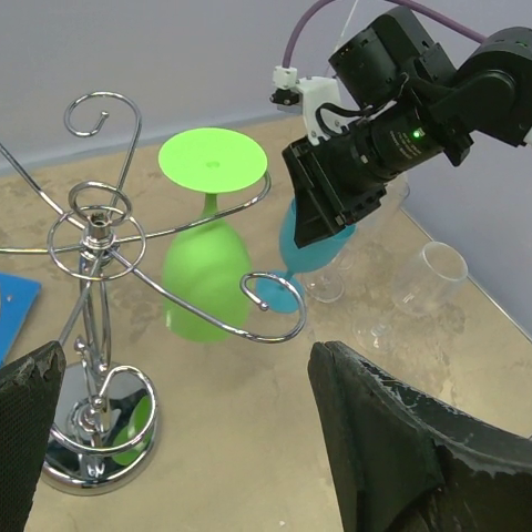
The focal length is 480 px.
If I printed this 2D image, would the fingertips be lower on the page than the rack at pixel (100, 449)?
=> no
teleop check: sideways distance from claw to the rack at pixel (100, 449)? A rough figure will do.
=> 12 cm left
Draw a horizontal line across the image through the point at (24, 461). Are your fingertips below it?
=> no
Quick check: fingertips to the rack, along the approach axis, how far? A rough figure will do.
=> 11 cm
